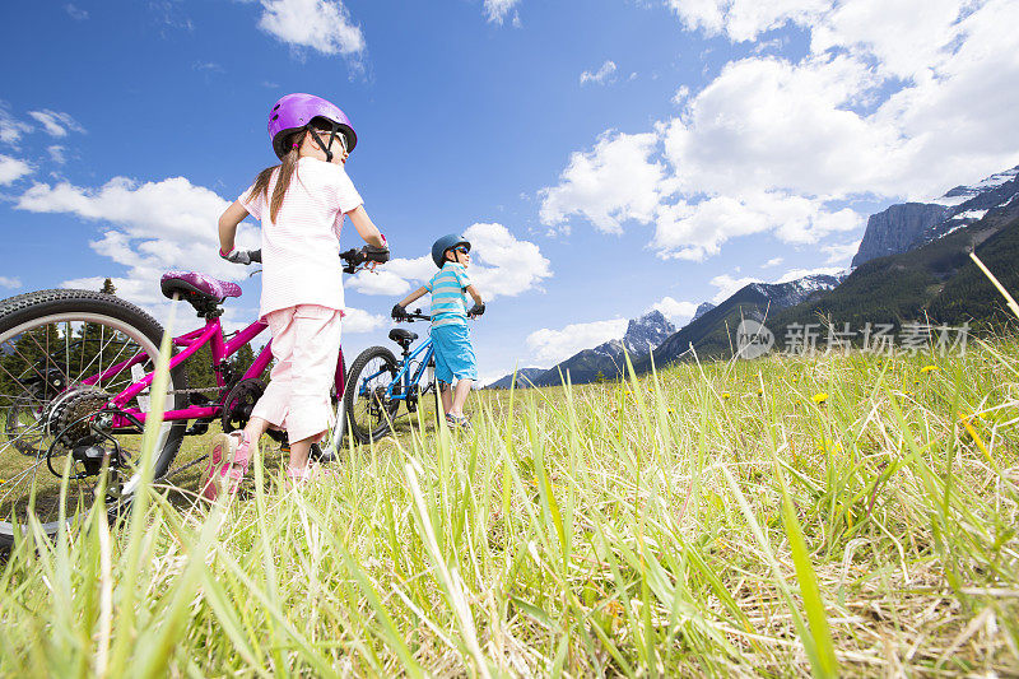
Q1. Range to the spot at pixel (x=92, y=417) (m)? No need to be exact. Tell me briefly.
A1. About 1.4 m.

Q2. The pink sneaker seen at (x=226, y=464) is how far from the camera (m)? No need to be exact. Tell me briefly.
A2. 1.3 m or so.

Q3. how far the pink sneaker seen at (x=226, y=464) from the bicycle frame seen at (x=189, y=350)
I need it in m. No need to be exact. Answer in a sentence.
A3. It's about 0.6 m.

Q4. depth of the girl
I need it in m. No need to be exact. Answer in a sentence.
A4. That's 1.5 m.

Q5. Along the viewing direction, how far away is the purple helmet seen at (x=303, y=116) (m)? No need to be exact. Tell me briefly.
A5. 1.6 m.

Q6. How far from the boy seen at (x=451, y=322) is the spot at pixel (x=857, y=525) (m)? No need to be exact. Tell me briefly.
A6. Roughly 2.4 m in a straight line.

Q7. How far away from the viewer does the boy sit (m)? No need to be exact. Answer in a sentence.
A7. Its depth is about 3.0 m.

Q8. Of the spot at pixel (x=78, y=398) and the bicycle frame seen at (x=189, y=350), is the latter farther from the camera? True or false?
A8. True.

